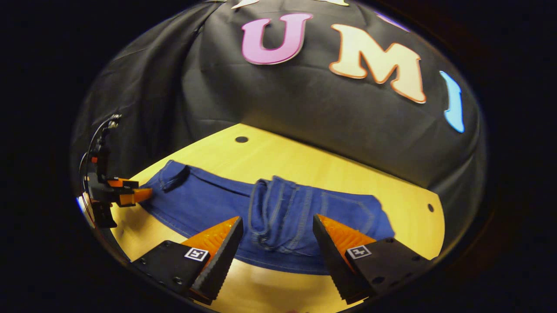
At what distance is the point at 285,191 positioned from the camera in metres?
0.292

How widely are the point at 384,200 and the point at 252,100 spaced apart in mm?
653

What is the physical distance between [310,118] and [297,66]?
9.13 inches

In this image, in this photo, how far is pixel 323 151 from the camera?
0.551 m

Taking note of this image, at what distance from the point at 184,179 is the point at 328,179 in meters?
0.414

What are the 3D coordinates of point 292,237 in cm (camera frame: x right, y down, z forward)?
(2.3, 16.0, 22.1)

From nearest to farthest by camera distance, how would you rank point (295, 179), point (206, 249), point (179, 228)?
point (206, 249) < point (179, 228) < point (295, 179)

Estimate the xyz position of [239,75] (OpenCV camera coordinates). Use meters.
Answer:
(-0.164, -0.396, 0.459)

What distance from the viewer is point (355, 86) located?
35.9cm

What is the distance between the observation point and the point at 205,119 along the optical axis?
67.9 cm

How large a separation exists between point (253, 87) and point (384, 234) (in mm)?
689

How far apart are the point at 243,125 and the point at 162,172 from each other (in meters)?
0.432

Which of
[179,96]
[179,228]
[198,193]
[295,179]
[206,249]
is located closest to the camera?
[206,249]

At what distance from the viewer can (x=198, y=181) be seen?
1.016ft

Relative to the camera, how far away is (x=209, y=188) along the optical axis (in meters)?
0.298

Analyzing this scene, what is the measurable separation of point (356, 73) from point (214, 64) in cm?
59.2

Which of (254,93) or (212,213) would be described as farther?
(254,93)

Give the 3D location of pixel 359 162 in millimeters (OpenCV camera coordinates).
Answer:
(346, 10, 539)

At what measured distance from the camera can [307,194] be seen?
12.33 inches

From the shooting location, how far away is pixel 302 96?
45.3 centimetres

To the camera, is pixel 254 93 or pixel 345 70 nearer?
pixel 345 70

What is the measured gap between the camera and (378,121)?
0.406 m
